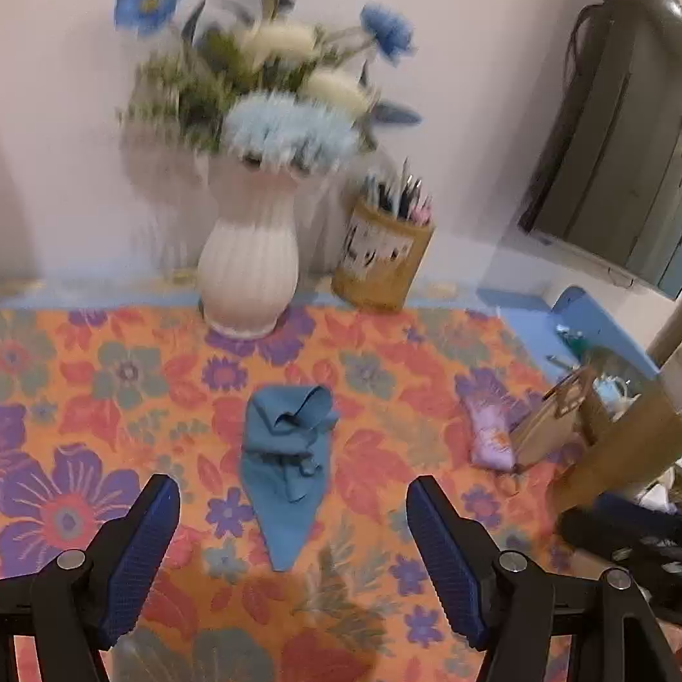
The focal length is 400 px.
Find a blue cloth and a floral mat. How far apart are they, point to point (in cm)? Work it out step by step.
Blue cloth: at (288, 464), depth ≈ 27.4 cm
Floral mat: at (37, 399), depth ≈ 27.1 cm
Offset across the image ≈ 20.5 cm
Depth offset = 27.4 − 27.1 = 0.3 cm
Distance = √(offset across the image² + depth offset²) = √(20.5² + 0.3²) = 20.5 cm
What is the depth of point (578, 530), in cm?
13.4
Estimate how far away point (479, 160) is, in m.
0.435
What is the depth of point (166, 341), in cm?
35.0
